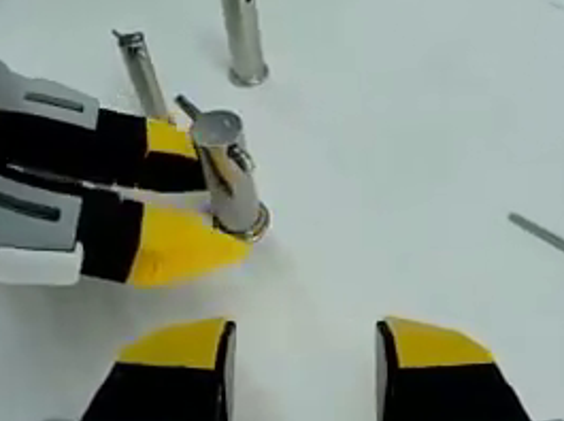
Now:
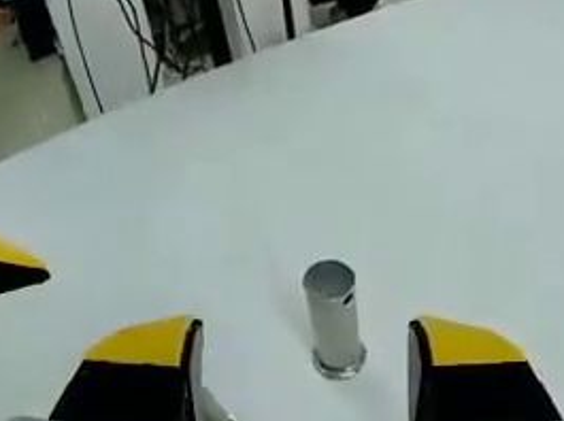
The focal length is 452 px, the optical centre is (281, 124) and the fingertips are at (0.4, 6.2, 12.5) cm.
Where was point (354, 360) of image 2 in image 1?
[258, 72]
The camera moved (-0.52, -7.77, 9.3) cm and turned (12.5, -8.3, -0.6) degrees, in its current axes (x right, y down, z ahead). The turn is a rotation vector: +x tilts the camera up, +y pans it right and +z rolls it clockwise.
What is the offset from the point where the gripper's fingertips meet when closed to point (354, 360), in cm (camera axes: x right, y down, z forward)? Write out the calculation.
In image 1: (258, 72)
Lens distortion: too large to triangulate
Depth by eye ≈ 17.8 cm
Right of the camera ≈ 3.2 cm
Down from the camera ≈ 10.4 cm
Offset = (right, down, depth) - fingertips = (3.2, 10.4, 17.8) - (0.4, 6.2, 12.5) = (2.8, 4.2, 5.3) cm
Between the fingers? no
